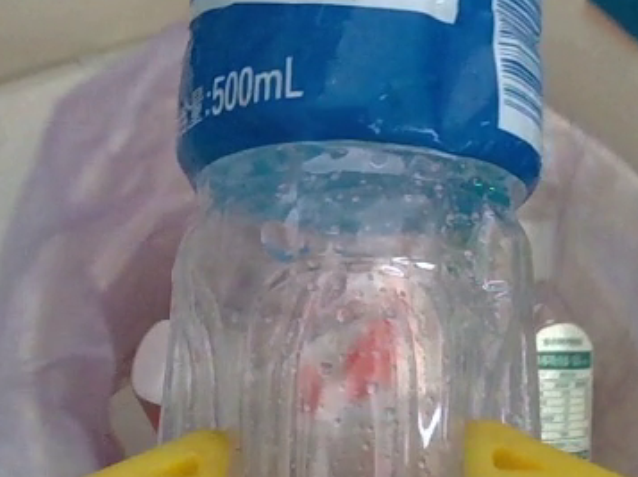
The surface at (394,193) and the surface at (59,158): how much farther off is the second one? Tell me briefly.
131 mm behind.
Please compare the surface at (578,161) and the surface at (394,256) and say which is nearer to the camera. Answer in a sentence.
The surface at (394,256) is nearer the lens.
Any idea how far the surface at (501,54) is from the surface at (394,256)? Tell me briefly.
About 31 mm apart.
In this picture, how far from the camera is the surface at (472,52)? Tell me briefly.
91 mm from the camera.
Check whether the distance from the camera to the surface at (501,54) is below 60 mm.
No.
